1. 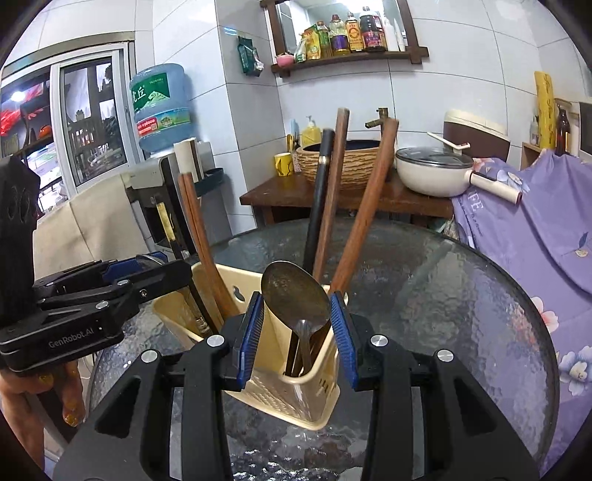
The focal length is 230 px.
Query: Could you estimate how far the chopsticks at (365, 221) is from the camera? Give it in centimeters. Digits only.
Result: 12.5
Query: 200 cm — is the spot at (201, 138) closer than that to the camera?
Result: Yes.
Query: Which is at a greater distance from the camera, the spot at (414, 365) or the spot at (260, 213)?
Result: spot at (260, 213)
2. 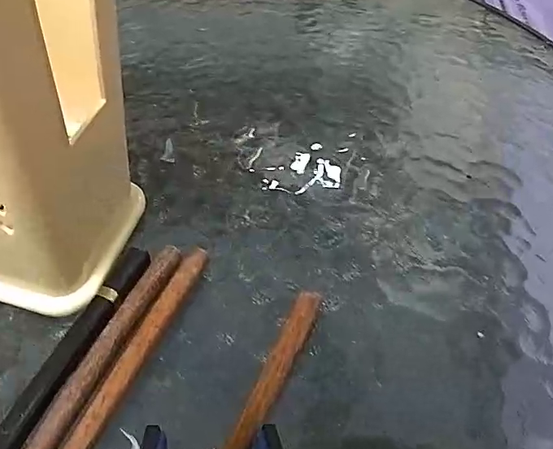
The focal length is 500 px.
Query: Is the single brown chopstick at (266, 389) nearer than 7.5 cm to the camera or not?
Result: No.
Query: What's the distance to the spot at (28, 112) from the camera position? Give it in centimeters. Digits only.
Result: 10.5
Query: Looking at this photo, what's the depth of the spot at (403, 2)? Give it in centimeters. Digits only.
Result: 38.8
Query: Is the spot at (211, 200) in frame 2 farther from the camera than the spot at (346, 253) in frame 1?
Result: Yes.
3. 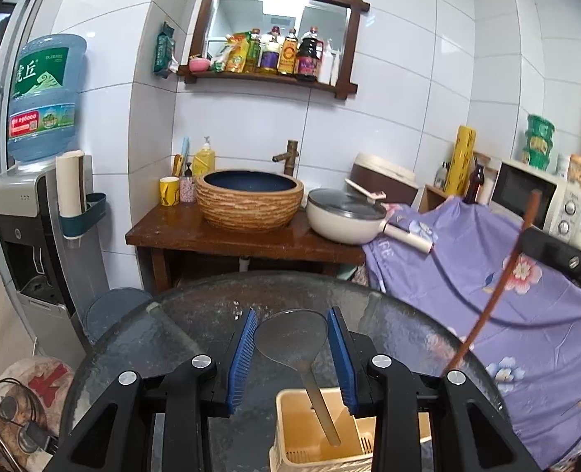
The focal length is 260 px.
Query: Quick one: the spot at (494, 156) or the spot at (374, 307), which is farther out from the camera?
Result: spot at (494, 156)
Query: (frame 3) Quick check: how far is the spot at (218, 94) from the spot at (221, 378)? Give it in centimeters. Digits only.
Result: 115.2
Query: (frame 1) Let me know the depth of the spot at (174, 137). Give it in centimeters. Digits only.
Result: 79.3
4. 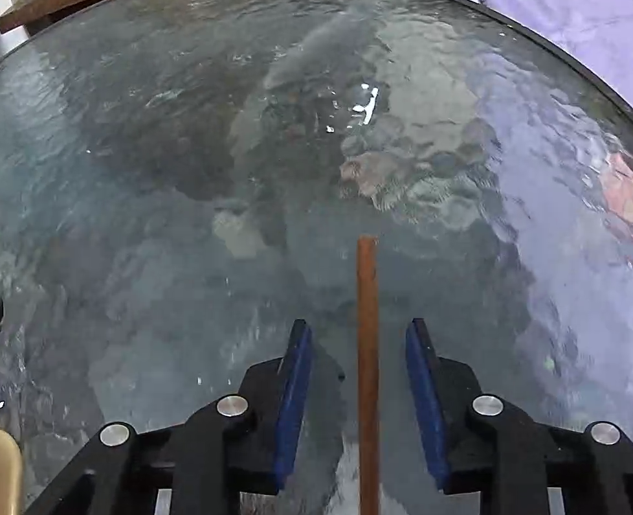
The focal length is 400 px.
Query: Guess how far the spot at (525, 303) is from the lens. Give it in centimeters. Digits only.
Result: 13.5
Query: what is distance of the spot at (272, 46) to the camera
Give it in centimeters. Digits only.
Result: 23.9
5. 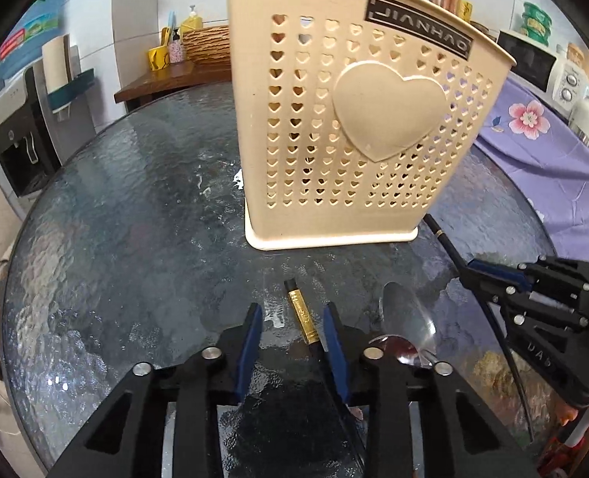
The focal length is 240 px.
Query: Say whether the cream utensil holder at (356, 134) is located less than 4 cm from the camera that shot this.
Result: No.
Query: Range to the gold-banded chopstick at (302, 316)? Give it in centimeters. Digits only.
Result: 12.5
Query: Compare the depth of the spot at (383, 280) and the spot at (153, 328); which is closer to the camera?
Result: spot at (153, 328)
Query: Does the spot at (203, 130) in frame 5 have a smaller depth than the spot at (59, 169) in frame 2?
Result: No.
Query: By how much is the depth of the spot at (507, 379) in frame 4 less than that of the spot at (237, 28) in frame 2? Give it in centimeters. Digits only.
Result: 19.3
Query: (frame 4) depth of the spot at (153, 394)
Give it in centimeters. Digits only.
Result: 13.4
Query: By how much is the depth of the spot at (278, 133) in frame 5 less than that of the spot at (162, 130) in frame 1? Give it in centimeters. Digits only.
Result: 64.2
